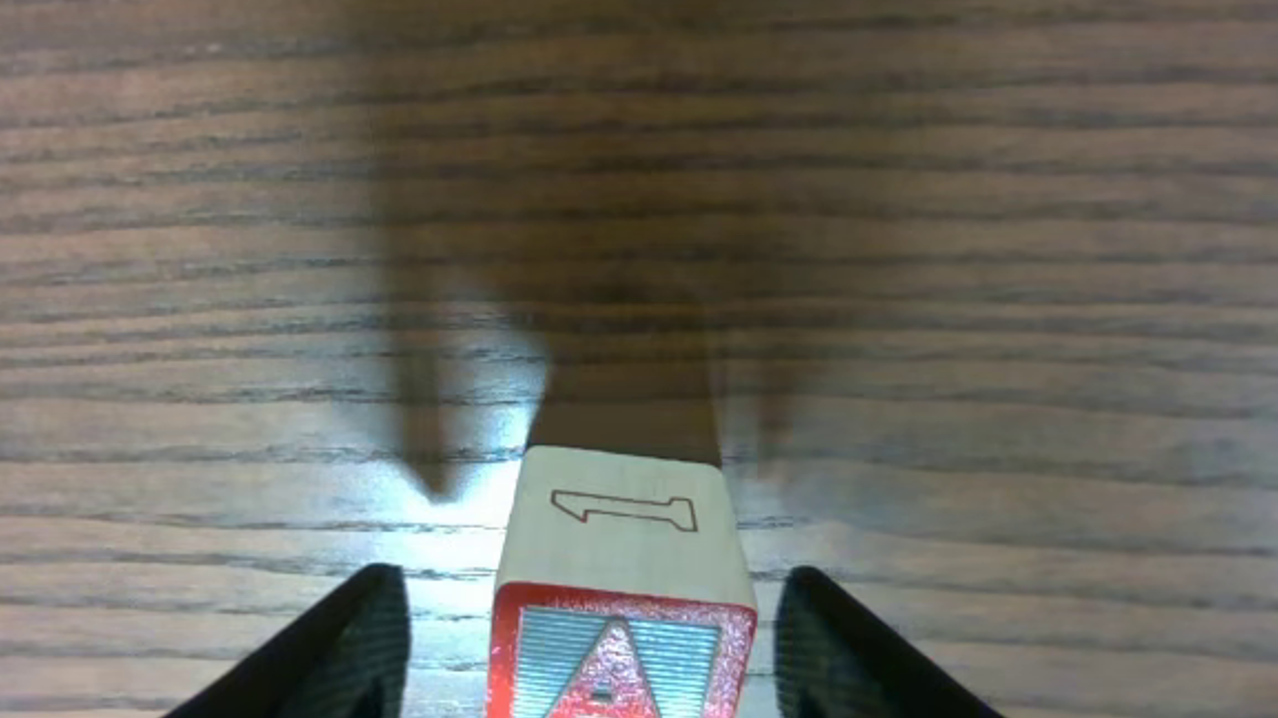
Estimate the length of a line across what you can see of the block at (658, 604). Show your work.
True size: about 2.9 cm
Edges: (496, 593), (755, 612)
Size in the image = sqrt((755 - 496)^2 + (612 - 593)^2) = 260 px
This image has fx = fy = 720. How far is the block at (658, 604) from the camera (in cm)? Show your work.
Distance from the camera = focal length * true size / size in the image = 720 * 2.9 / 260 = 8.0 cm
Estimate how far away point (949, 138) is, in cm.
9.1
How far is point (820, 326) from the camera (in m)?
0.100
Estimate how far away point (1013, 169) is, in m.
0.092
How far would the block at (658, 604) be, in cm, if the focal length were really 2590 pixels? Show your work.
Distance from the camera = focal length * true size / size in the image = 2590 * 2.9 / 260 = 28.9 cm
